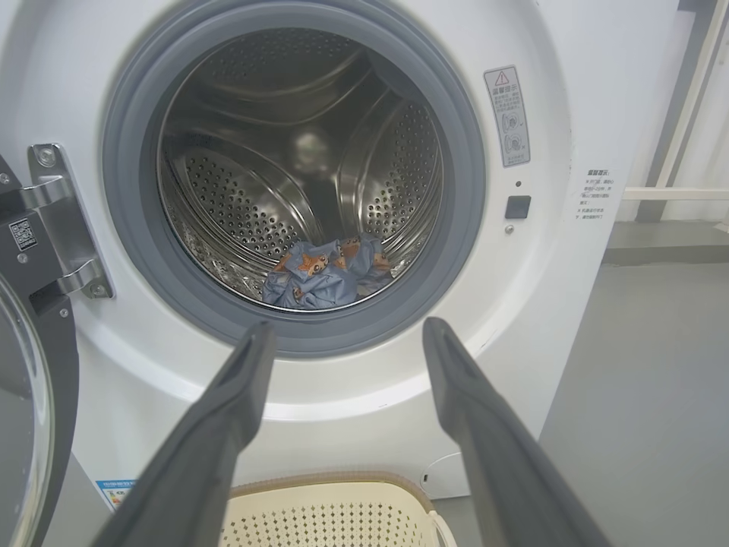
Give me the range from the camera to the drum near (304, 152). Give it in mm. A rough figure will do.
570
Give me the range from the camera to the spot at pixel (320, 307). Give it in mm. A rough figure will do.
475
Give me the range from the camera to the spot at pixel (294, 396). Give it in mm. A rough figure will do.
414
